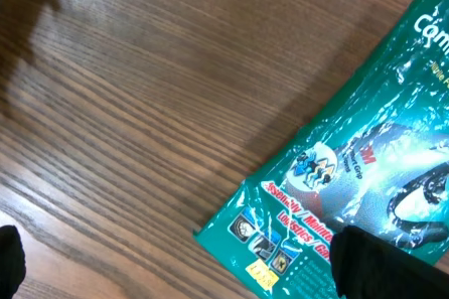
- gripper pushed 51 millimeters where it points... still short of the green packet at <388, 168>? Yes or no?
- Yes.
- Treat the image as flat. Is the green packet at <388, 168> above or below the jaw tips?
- The green packet at <388, 168> appears above the jaw tips in the image.
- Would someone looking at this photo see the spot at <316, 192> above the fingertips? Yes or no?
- Yes.
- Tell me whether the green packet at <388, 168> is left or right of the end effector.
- That's right.
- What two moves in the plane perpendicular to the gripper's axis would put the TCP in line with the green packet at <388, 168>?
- It's 127 millimeters right and 38 millimeters down.
